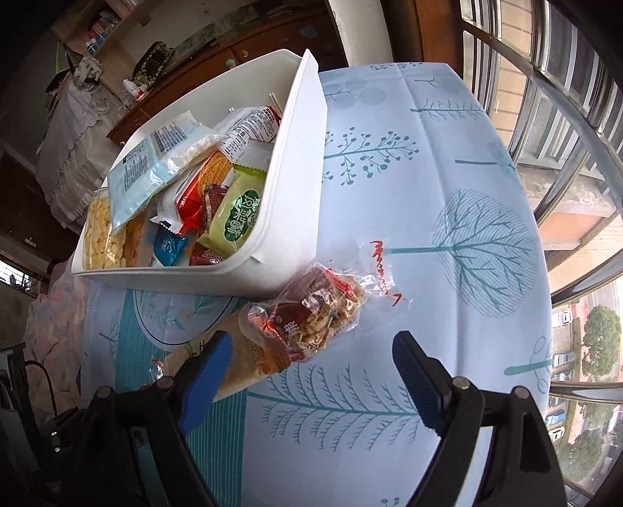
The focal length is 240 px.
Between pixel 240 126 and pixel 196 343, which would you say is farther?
pixel 240 126

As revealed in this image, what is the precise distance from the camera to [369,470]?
11.4 centimetres

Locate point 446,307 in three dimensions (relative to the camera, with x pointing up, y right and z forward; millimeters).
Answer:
(-25, 87, 136)

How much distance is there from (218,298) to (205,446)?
0.14 metres

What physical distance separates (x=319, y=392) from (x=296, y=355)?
37 millimetres

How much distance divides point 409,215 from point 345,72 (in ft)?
0.88

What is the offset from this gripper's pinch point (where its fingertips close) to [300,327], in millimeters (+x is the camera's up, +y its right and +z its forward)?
(4, -8, 0)

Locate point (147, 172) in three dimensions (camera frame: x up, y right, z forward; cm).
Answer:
(8.1, -14.0, 15.6)

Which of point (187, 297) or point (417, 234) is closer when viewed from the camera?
point (417, 234)

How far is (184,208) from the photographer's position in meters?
0.18

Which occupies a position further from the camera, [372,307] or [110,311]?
[110,311]

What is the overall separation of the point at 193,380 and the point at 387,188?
0.18 metres

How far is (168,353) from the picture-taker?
19.7 cm

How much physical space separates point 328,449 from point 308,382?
52mm

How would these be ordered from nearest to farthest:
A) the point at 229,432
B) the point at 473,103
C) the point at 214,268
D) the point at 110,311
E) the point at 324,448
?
the point at 214,268 → the point at 324,448 → the point at 229,432 → the point at 473,103 → the point at 110,311

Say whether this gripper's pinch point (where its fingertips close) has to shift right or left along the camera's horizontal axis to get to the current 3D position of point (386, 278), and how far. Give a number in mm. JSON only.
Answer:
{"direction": "right", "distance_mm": 48}

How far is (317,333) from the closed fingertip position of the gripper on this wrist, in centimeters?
0.2

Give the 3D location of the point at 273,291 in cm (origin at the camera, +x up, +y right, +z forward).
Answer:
(-1.4, -2.3, 14.1)

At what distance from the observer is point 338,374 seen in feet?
0.48

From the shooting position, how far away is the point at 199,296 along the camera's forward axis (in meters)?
0.20

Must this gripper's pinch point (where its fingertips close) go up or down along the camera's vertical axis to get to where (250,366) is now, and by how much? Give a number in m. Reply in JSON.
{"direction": "down", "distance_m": 0.023}

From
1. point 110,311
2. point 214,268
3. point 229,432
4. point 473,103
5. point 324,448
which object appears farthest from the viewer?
point 110,311

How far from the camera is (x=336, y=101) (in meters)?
0.24

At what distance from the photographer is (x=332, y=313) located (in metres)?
0.13

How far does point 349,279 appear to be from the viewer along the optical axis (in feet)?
0.45

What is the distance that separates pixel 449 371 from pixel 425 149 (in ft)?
0.59

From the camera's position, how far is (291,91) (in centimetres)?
11.9
